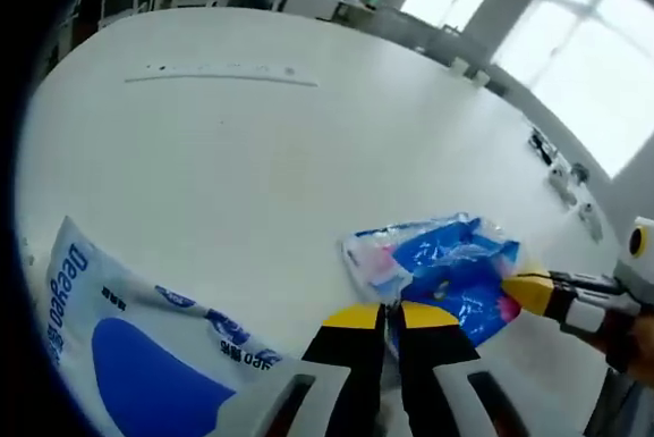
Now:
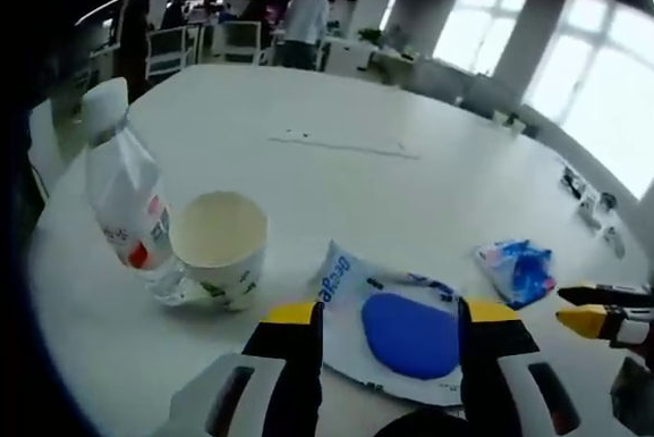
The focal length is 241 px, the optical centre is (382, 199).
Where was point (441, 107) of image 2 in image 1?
[387, 45]
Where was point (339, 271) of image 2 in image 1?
[70, 270]
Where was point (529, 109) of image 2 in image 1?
[499, 69]
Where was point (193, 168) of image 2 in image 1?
out of view
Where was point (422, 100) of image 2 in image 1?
[363, 36]
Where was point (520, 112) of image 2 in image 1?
[488, 69]
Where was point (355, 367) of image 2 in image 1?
out of view
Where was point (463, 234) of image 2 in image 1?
[333, 203]
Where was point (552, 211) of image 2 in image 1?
[517, 175]
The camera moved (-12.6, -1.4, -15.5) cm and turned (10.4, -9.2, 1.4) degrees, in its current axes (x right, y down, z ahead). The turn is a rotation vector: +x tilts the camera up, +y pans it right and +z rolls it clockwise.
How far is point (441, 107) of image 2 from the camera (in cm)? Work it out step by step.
Match in image 1: (387, 45)
Lens distortion: too large to triangulate
Depth ≈ 98.4 cm
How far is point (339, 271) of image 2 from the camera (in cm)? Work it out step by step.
Match in image 1: (70, 270)
Lens distortion: too large to triangulate
Depth ≈ 20.9 cm
